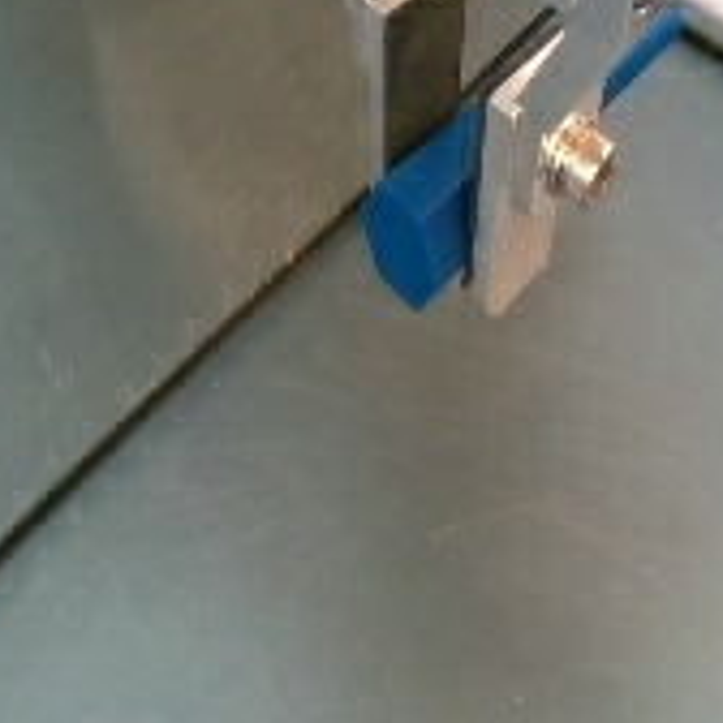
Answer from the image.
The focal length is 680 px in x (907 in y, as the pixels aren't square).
Question: Identify the one closer to the camera: the point at 174,690 or the point at 337,393. Answer in a sentence.
Answer: The point at 174,690 is closer.

Question: Identify the one closer to the camera: the point at 148,540 or the point at 286,114. Answer in a sentence.
Answer: The point at 148,540 is closer.

Question: How far is the point at 505,432 from me, looking through this camera? Tell me briefly.
Answer: Roughly 8.0 inches from the viewpoint.

Question: The point at 114,122 — depth? Tell me briefly.
Answer: Roughly 7.8 inches from the viewpoint.

Question: Taking depth into account, what's the distance between the point at 174,690 and the point at 286,114? Tell me briefly.
Answer: Roughly 5.4 inches in a straight line.

